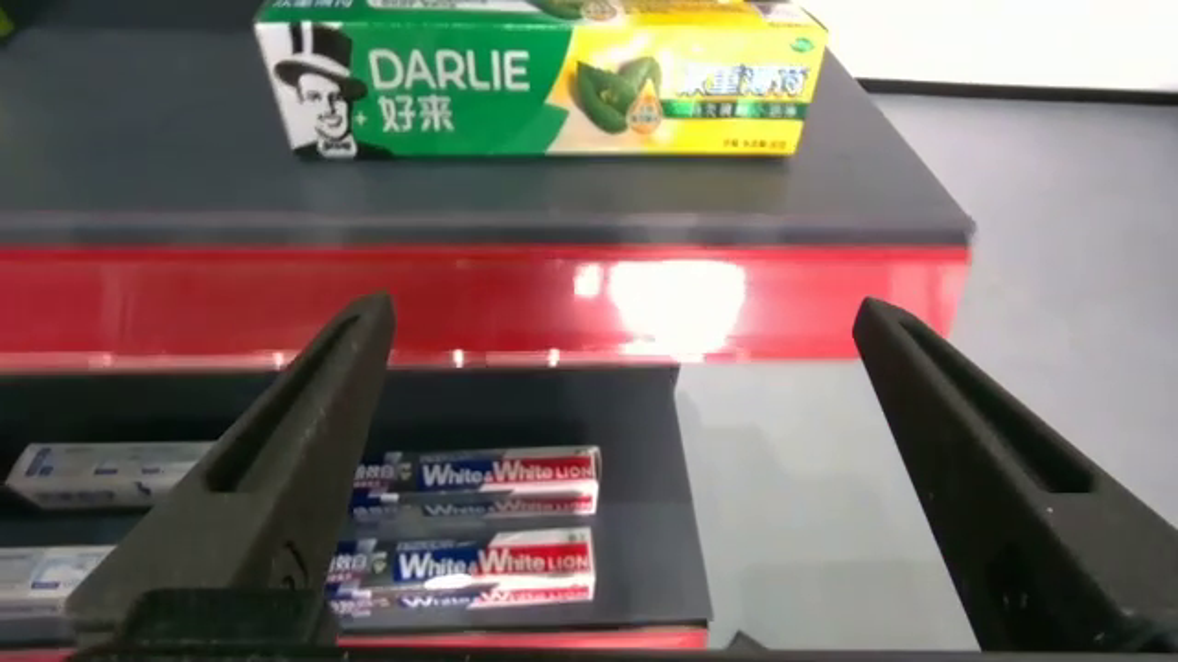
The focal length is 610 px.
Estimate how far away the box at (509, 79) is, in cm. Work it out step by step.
True span ≈ 19.2 cm
Opposite edges: (271, 79), (816, 79)
Apparent span = 816 - 271 = 545 px
Depth = focal length · true span / apparent span = 610 · 19.2 / 545 = 21.5 cm
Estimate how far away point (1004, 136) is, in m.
2.068
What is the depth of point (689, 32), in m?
0.207
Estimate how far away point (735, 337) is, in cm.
21.9
